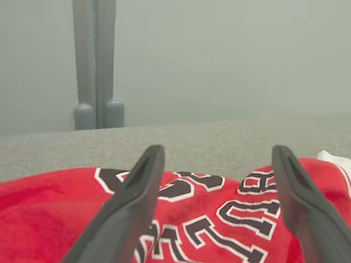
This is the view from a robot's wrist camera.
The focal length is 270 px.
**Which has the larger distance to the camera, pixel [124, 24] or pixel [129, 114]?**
pixel [129, 114]

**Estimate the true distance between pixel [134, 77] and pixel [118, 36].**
around 9.6 centimetres

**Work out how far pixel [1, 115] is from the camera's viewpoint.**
around 55.6 centimetres

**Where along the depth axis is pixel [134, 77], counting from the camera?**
around 62.0 centimetres

